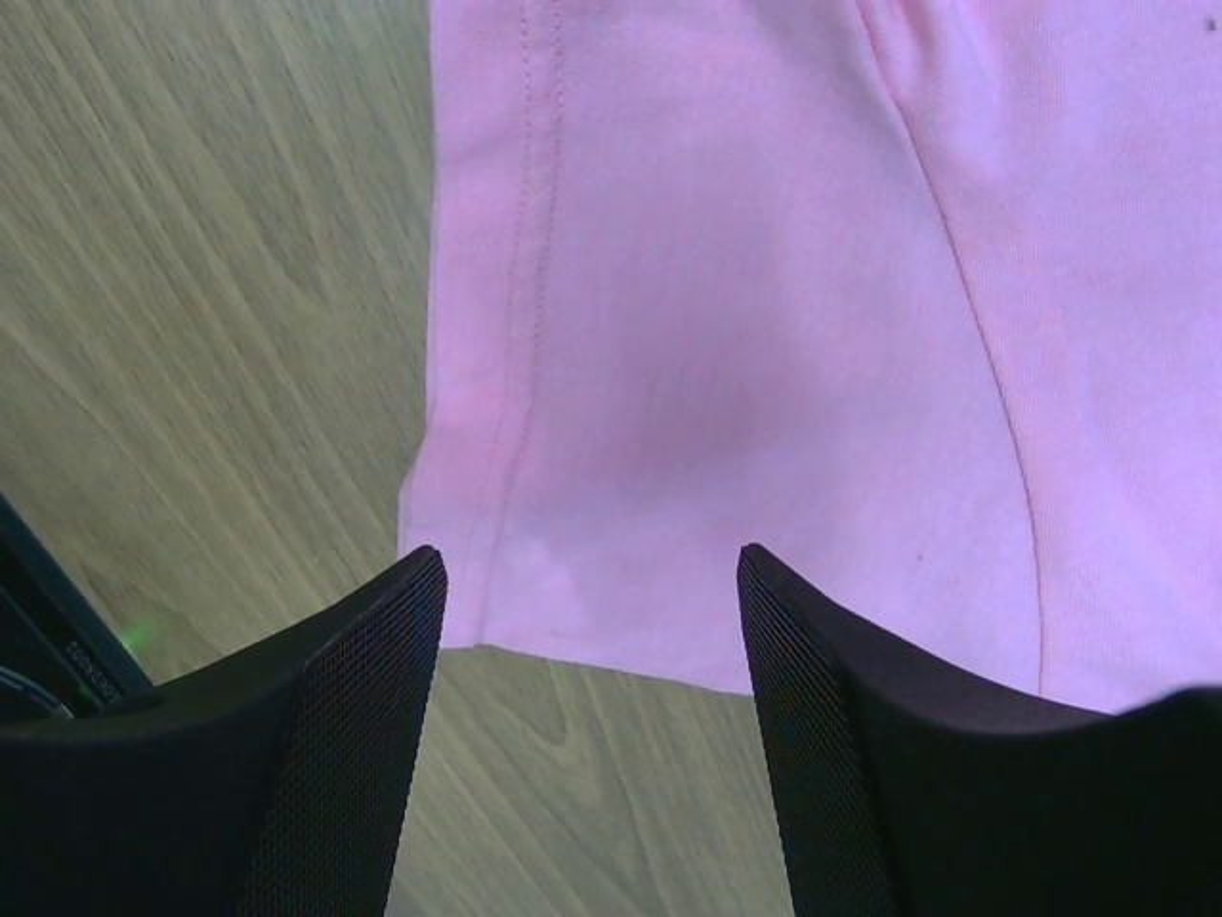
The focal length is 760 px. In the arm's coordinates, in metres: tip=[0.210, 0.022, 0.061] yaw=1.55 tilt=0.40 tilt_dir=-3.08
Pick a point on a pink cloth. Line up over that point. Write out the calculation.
Pink cloth: at (842, 285)
Where the gripper would land: (599, 463)
Error right in the image ≈ 0.054 m
Error up in the image ≈ 0.044 m
Image right, in the arm's axes = (cos(yaw), sin(yaw)) = (cos(1.55), sin(1.55)) = (0.021, 1.000)
Image up, in the arm's axes = (-sin(yaw), cos(yaw)) = (-1.000, 0.021)
Move = error right · image right + error up · image up = 0.054 · (0.021, 1.000) + 0.044 · (-1.000, 0.021) = (-0.043, 0.055) m
Goal = tip + move = (0.210, 0.022) + (-0.043, 0.055) = (0.167, 0.077) m
Length of the move = √((-0.043)² + 0.055²) = 0.070 m
Lined up before moving (within 0.02 m)? 0.070 ≥ 0.02, so no
